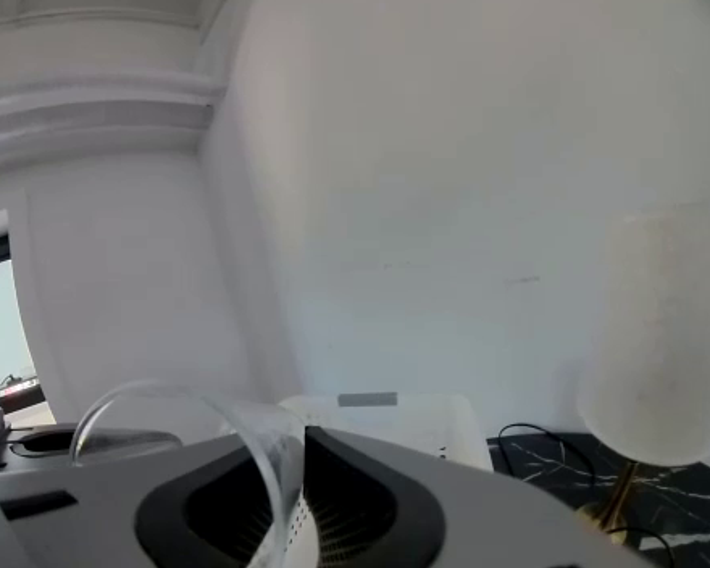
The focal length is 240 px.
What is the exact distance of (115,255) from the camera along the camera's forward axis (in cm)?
80.9

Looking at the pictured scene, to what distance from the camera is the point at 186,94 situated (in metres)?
0.79

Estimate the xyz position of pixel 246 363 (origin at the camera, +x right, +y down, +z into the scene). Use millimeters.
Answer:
(-610, 453, 1239)

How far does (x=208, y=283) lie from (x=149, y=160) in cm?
77.9

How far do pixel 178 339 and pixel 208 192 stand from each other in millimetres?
809

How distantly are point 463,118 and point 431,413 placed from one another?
0.49m

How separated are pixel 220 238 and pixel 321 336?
0.82 meters

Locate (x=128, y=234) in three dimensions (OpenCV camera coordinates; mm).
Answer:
(-1074, -274, 867)

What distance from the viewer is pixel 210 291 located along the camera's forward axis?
3.784ft

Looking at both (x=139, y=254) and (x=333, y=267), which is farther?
(x=139, y=254)

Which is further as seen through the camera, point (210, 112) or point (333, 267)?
point (210, 112)

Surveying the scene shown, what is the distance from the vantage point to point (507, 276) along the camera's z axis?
422mm

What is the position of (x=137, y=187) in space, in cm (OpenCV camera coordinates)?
(-107.9, -53.7, 91.9)

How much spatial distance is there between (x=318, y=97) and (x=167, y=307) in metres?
1.10

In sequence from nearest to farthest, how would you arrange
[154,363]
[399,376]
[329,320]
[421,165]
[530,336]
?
[530,336] < [421,165] < [399,376] < [329,320] < [154,363]

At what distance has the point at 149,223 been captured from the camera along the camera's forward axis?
3.118ft

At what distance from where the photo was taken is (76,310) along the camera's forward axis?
2.104 feet

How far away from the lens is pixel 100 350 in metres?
0.70

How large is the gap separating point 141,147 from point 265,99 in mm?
860

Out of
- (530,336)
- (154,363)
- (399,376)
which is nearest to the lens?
(530,336)

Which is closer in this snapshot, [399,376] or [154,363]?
[399,376]

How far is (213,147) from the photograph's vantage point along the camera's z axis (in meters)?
1.01

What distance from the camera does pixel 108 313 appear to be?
753 millimetres
